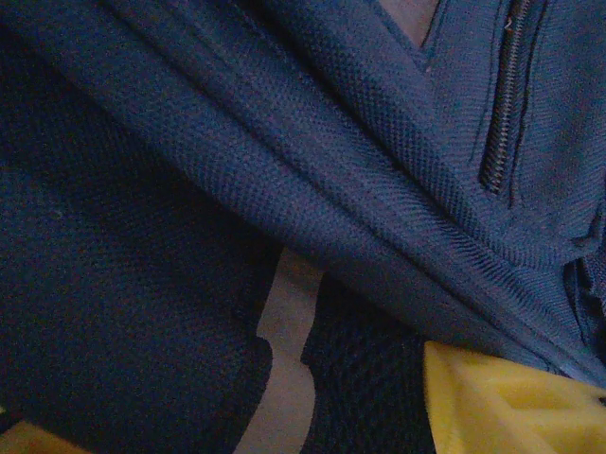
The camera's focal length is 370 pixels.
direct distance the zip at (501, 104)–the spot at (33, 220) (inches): 5.4
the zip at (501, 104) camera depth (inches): 5.0
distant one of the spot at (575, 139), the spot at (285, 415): spot at (575, 139)
